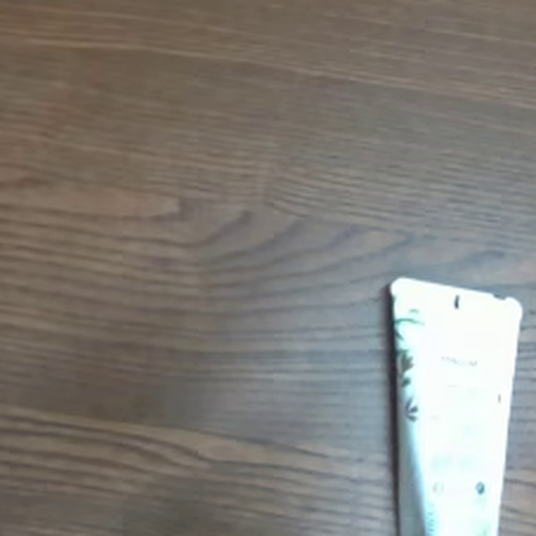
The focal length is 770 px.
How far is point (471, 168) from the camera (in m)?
0.46
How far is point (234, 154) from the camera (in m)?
0.45
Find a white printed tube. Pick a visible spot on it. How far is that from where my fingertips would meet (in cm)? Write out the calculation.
Where the fingertips would meet: pixel (346, 462), depth ≈ 9.5 cm
White printed tube: pixel (456, 322), depth ≈ 42.0 cm
Forward = object depth - fingertip depth = 42.0 - 9.5 = 32.5 cm
Right of the fingertips ≈ 5.7 cm
Down from the fingertips ≈ 3.8 cm
Total distance = √(forward² + right² + down²) = √(32.5² + 5.7² + 3.8²) = 33.2 cm
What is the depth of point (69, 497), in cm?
38.4
